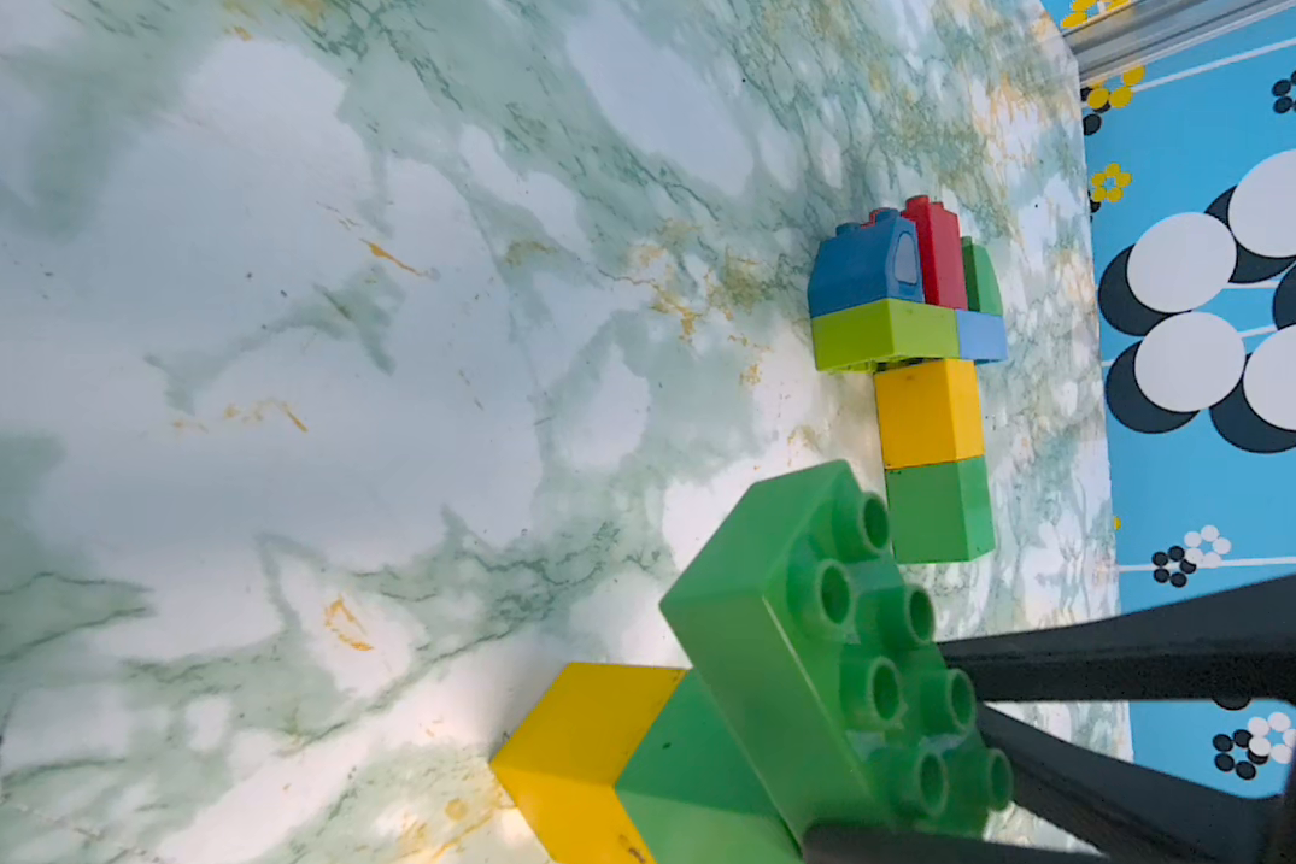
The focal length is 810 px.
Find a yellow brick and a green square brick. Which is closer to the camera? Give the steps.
Yellow brick: at (566, 757), depth ≈ 16.9 cm
Green square brick: at (943, 511), depth ≈ 32.7 cm
Comparison: 16.9 < 32.7
Answer: yellow brick
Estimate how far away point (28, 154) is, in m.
0.125
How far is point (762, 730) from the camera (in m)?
0.115
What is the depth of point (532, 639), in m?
0.194
